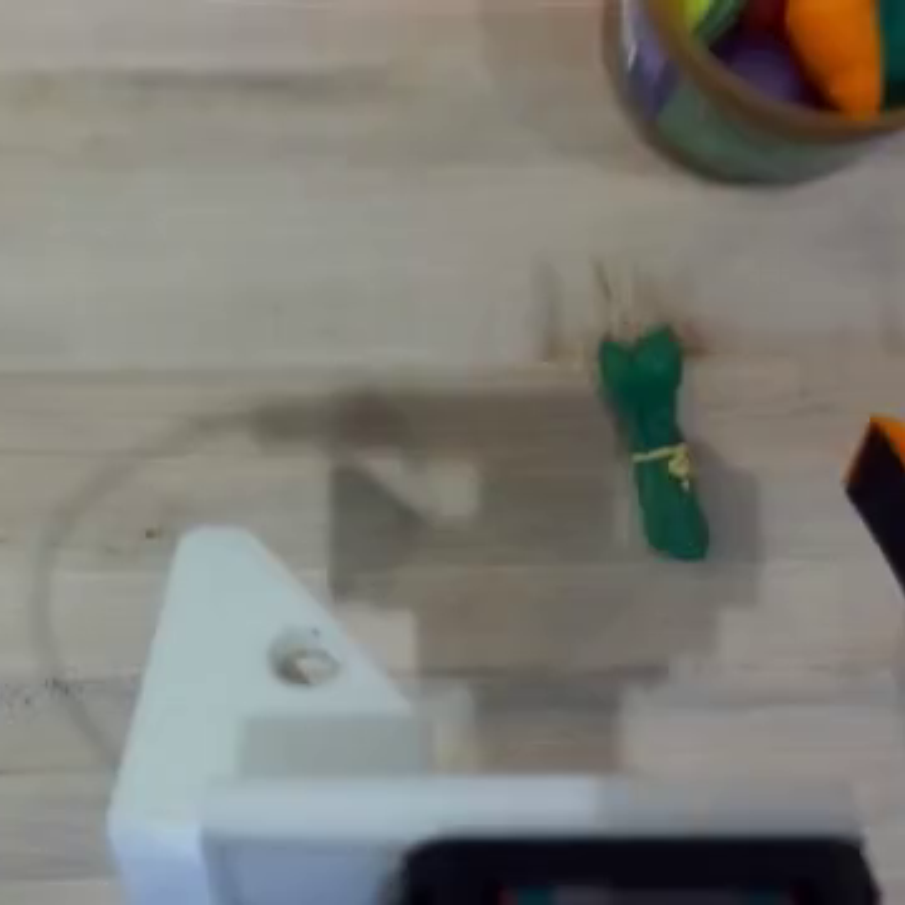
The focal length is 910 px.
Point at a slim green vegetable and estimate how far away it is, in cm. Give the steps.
Position in the image: (654, 441)
Edges: (635, 335), (668, 557)
Apparent size = √((668 - 635)² + (557 - 335)²) = 224 px
Actual size ≈ 9.8 cm
Depth = focal length · actual size / apparent size = 910 · 9.8 / 224 = 39.8 cm
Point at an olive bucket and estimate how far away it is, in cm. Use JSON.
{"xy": [793, 74], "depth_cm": 37.5}
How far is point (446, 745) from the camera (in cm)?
40.2
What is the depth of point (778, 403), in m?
0.423
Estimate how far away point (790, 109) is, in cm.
34.9
